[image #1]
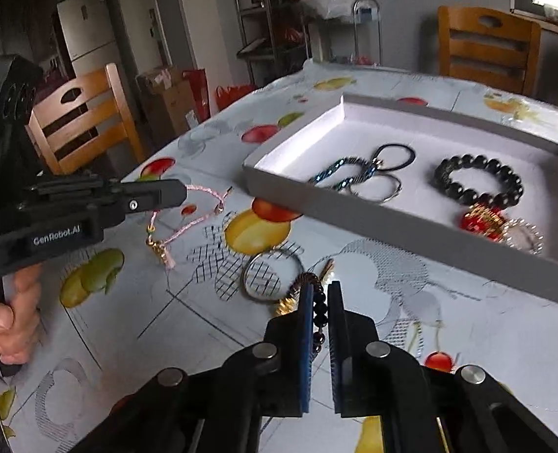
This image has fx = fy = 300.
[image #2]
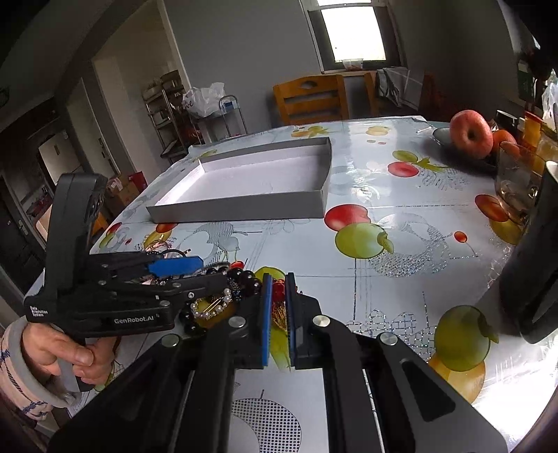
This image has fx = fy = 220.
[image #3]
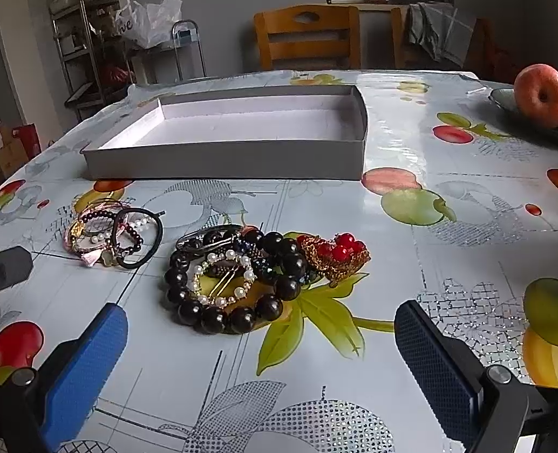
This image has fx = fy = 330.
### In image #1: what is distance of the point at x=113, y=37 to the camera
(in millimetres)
2413

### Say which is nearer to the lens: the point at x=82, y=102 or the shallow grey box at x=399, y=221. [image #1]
shallow grey box at x=399, y=221

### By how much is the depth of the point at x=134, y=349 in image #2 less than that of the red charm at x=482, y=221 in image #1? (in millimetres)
36

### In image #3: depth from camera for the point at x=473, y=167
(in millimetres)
283

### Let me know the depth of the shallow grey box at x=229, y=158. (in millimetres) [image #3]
283

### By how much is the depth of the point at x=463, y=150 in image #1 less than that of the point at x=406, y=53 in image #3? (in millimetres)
753

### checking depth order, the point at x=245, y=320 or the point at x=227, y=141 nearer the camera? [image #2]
point at x=245, y=320

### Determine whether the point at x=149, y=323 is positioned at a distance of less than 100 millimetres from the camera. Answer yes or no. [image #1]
no

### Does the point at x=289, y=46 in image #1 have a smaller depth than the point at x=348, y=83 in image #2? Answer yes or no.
no

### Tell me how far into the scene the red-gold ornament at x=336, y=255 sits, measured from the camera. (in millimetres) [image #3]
187

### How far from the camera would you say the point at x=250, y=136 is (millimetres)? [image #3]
373

